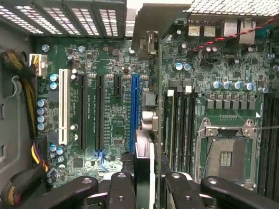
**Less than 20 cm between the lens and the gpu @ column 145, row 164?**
yes

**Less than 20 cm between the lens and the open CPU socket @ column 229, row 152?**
no

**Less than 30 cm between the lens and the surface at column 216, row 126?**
yes

